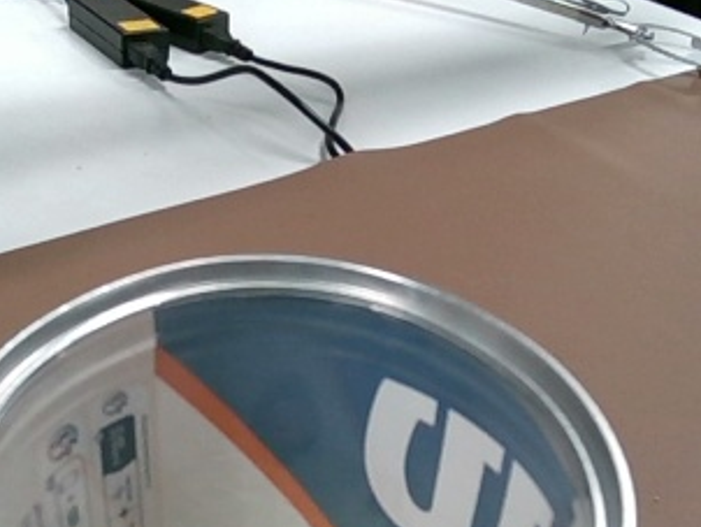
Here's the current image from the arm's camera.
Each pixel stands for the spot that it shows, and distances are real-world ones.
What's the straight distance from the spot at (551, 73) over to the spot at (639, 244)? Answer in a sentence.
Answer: The spot at (551, 73) and the spot at (639, 244) are 0.338 m apart.
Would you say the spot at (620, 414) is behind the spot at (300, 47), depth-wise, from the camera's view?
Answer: No.
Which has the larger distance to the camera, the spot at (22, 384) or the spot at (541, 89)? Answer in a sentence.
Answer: Of the spot at (22, 384) and the spot at (541, 89), the camera is farther from the spot at (541, 89).
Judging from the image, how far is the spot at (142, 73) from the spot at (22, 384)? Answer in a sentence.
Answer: In the real scene, the spot at (142, 73) and the spot at (22, 384) are separated by 0.663 m, point to point.
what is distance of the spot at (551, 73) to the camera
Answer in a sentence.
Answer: From the look of it, the spot at (551, 73) is 0.881 m from the camera.
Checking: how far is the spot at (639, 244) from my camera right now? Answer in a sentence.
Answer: The range from the camera to the spot at (639, 244) is 0.588 m.
